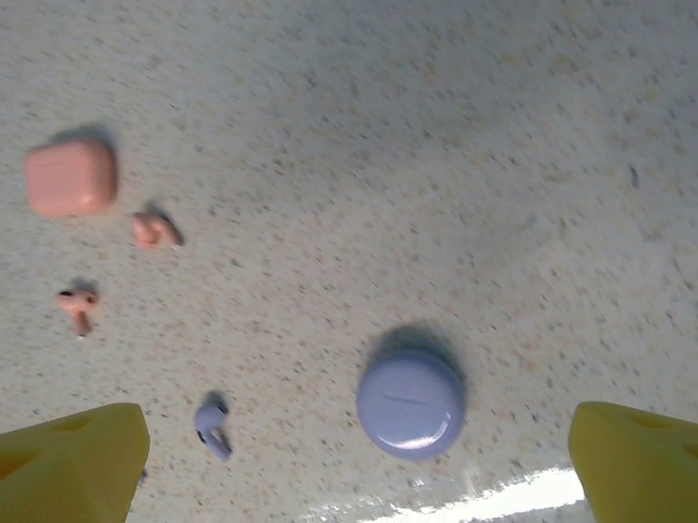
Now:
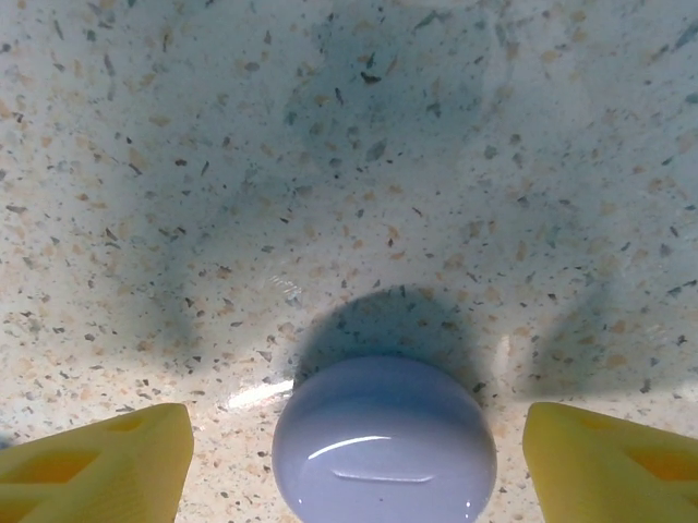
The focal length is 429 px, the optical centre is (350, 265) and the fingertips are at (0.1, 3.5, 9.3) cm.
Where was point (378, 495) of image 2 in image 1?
[404, 410]
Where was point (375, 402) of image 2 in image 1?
[403, 356]
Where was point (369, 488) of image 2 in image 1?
[399, 405]
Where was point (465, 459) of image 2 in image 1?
[443, 391]
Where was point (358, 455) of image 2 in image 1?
[394, 383]
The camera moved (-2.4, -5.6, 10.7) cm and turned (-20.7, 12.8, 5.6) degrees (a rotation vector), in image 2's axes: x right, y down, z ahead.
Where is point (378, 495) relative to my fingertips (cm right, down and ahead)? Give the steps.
Match in image 1: (404, 410)
Lens distortion: small
With the camera's turn undone = (404, 410) rotated by (20.7, -12.8, -5.6) degrees = (312, 248)
Shift in y = 248 - 495 = -247 px
Pixels from centre = 248 - 265 = -17 px
Depth = (focal length · move down - pixels from centre · move ahead) / shift = (429 · (-5.6) - (-17) · 10.7) / (-247) = (-2402.4 - (-181.9)) / (-247) = -2220.5 / (-247) = 9.0 cm
Right of the camera = (x - centre x) · depth / focal length = (378 - 350) · 9.0 / 429 = 0.6 cm
Down from the camera = (y - centre y) · depth / focal length = (495 - 265) · 9.0 / 429 = 4.8 cm
Offset = (right, down, depth) - fingertips = (0.6, 4.8, 9.0) - (0.1, 3.5, 9.3) = (0.5, 1.3, -0.3) cm
Between the fingers? maybe
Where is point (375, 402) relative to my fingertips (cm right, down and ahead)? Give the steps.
Match in image 1: (403, 356)
Lens distortion: small
With the camera's turn undone = (403, 356) rotated by (20.7, -12.8, -5.6) degrees = (307, 198)
Shift in y = 198 - 402 = -204 px
Pixels from centre = 198 - 265 = -67 px
Depth = (focal length · move down - pixels from centre · move ahead) / shift = (429 · (-5.6) - (-67) · 10.7) / (-204) = (-2402.4 - (-716.9)) / (-204) = -1685.5 / (-204) = 8.3 cm
Right of the camera = (x - centre x) · depth / focal length = (375 - 350) · 8.3 / 429 = 0.5 cm
Down from the camera = (y - centre y) · depth / focal length = (402 - 265) · 8.3 / 429 = 2.7 cm
Offset = (right, down, depth) - fingertips = (0.5, 2.7, 8.3) - (0.1, 3.5, 9.3) = (0.4, -0.8, -1.0) cm
Between the fingers? maybe
